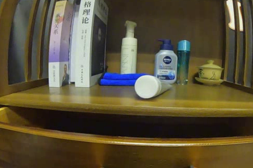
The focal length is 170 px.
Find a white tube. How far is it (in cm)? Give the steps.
Position in the image: (151, 86)
Opposite edges: (135, 81), (161, 93)
Span in the image = √((161 − 135)² + (93 − 81)²) = 29 px
Actual span ≈ 4.3 cm
Depth = focal length × actual span / span in the image = 170 × 4.3 / 29 = 25.2 cm
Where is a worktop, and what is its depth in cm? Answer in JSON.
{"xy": [135, 102], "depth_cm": 23.6}
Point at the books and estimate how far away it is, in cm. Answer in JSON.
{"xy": [82, 42], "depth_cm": 32.5}
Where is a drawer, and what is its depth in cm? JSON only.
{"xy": [145, 154], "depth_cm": 13.4}
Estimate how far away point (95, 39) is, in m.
0.360
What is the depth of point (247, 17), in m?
0.354
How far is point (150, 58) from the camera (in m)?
0.535
